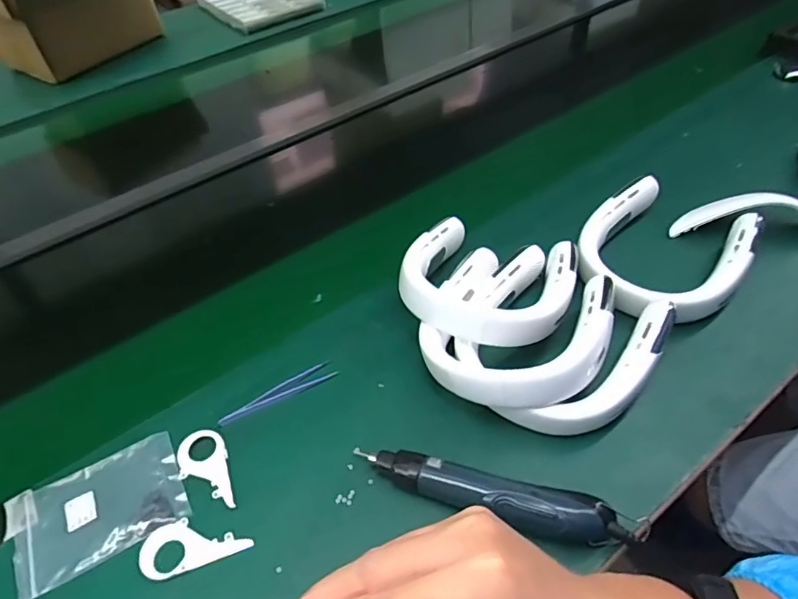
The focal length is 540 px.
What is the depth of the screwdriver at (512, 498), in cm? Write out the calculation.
Edges: (379, 471), (632, 534)
Physical size across the view ~ 23.2 cm
Size in the image = sqrt((632 - 379)**2 + (534 - 471)**2) = 261 px
Depth = focal length * physical size / size in the image = 540 * 23.2 / 261 = 48.0 cm
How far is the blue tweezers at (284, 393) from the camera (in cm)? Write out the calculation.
Edges: (219, 419), (326, 365)
Physical size across the view ~ 13.1 cm
Size in the image = sqrt((326 - 219)**2 + (419 - 365)**2) = 120 px
Depth = focal length * physical size / size in the image = 540 * 13.1 / 120 = 59.0 cm
